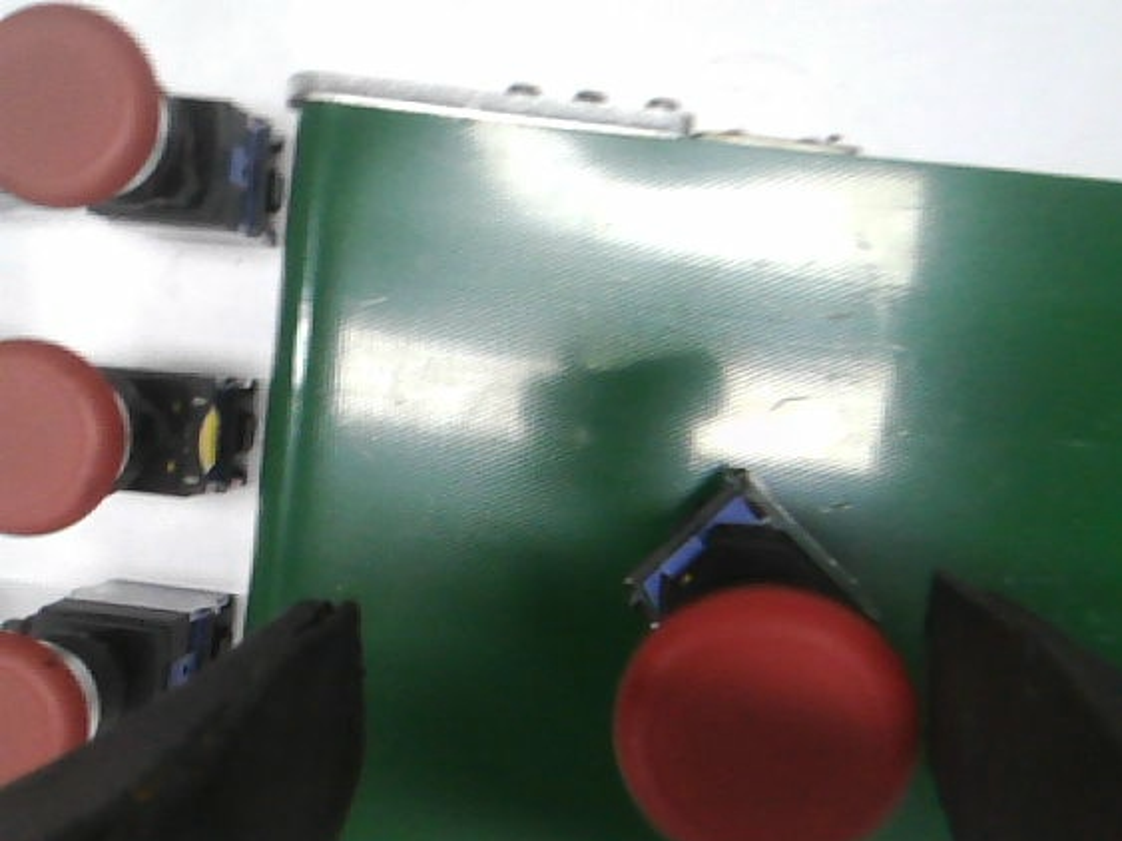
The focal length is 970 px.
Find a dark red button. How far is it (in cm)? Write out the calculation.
Position in the image: (768, 706)
Edge pixels: (616, 727), (917, 727)
Size in pixels = 917 - 616 = 301 px
True size ≈ 3.7 cm
Distance = focal length * true size / size in pixels = 970 * 3.7 / 301 = 11.9 cm
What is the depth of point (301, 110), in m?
0.193
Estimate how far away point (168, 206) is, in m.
0.218
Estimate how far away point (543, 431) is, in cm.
19.4
